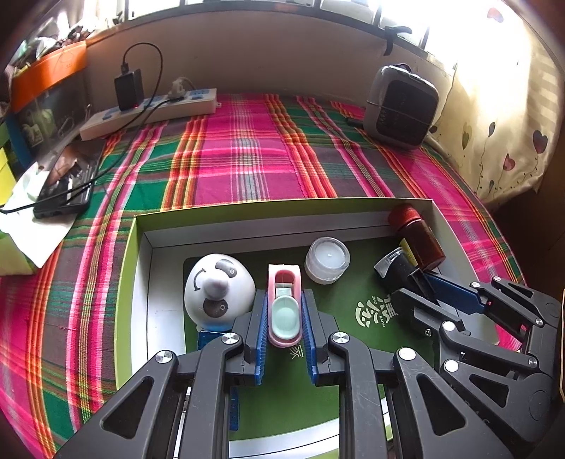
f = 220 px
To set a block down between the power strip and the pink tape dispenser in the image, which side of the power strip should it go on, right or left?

Right.

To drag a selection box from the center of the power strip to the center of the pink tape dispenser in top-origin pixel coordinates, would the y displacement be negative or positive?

Positive.

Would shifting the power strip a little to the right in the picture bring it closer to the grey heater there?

Yes.

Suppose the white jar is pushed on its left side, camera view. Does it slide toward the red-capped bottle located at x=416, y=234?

Yes.

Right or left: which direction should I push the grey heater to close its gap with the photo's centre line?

Left.

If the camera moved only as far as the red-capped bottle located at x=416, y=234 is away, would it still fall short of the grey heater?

Yes.

